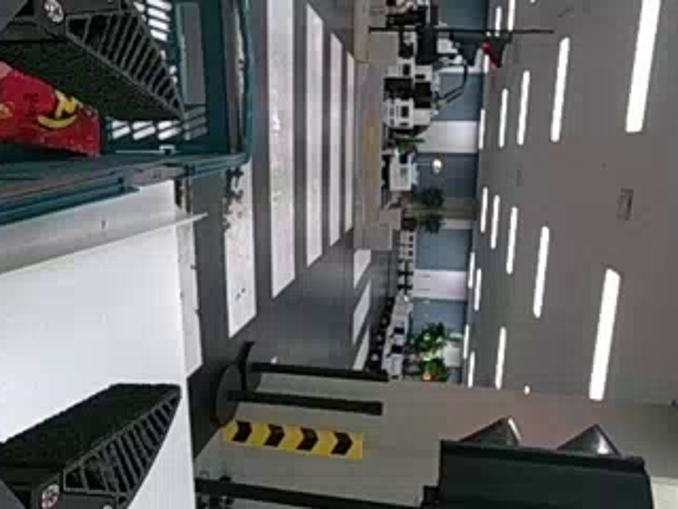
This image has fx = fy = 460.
> Tell me how far into the scene the red bag located at (41, 117) sits, measured from the camera. No need to be exact.
Depth: 0.3m.
> The spot at pixel (429, 183) or the spot at pixel (672, 244): which one is nearer the camera?
The spot at pixel (672, 244), it seems.
> Looking at this photo, what's the depth of the spot at pixel (393, 181)? No need to be exact.
Estimated at 9.0m.
> In this picture, how far from the camera is the spot at pixel (587, 323)? No need to be exact.
Somewhere near 4.4m.
> Depth of the spot at pixel (518, 230) minus depth of the spot at pixel (75, 247)? No need to be exact.
Just about 7.4m.
> Between the red bag located at (41, 117) and the spot at pixel (518, 230), what's the distance? No need to be exact.
Just about 8.2m.
> How far does the camera sit from the spot at pixel (331, 304)? No need to be exact.
5.4m.
